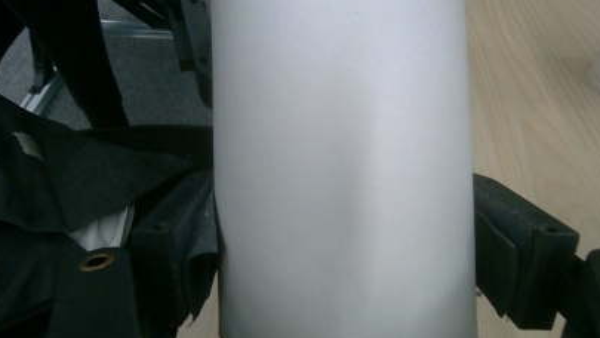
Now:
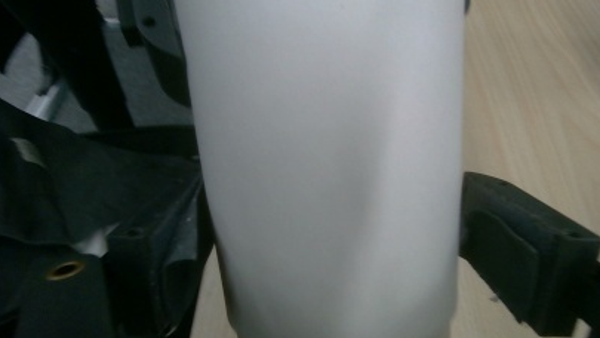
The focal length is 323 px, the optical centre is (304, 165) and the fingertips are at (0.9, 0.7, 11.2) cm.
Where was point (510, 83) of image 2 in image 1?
[479, 92]
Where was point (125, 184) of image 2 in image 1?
[121, 179]
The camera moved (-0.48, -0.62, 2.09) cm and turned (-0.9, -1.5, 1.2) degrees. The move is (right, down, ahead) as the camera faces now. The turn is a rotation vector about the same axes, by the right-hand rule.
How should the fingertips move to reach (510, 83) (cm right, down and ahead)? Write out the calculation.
Match in image 1: (479, 92)
Lens distortion: small
Without the rotation = (479, 92) rotated by (0.9, 1.5, -1.2) degrees = (489, 82)
Disparity in x = 489 - 510 = -21 px
Pixels from centre = 489 - 304 = 185 px
Depth = (focal length * move right - pixels from centre * move ahead) / disparity = (323 * (-0.48) - 185 * 2.09) / (-21) = (-155.04 - 386.65) / (-21) = -541.69 / (-21) = 25.8 cm
Right of the camera ~ 16.6 cm
Down from the camera ~ -6.6 cm
Offset = (right, down, depth) - fingertips = (16.6, -6.6, 25.8) - (0.9, 0.7, 11.2) = (15.7, -7.3, 14.6) cm
Would the fingertips close on that exact spot? no
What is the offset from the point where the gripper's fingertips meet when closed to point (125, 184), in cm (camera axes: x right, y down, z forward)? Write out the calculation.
Match in image 1: (121, 179)
Lens distortion: small
Without the rotation = (121, 179) rotated by (0.9, 1.5, -1.2) degrees = (132, 177)
Disparity in x = 132 - 125 = 7 px, too small to triangulate
Depth by eye ~ 30.3 cm
Right of the camera ~ -17.0 cm
Down from the camera ~ 1.8 cm
Offset = (right, down, depth) - fingertips = (-17.0, 1.8, 30.3) - (0.9, 0.7, 11.2) = (-17.9, 1.1, 19.1) cm
Would the fingertips close on that exact spot? no
